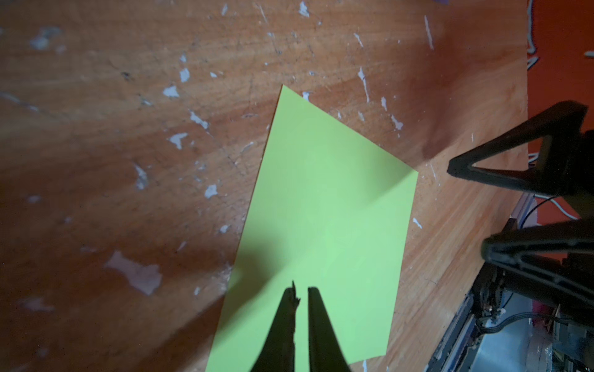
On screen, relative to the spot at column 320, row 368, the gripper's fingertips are higher.
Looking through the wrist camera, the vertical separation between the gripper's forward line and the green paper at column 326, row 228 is 0.6 cm up.
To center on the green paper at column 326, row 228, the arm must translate right.
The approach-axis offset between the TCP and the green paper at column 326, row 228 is 4.0 cm.
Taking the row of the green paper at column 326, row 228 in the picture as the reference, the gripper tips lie below it.
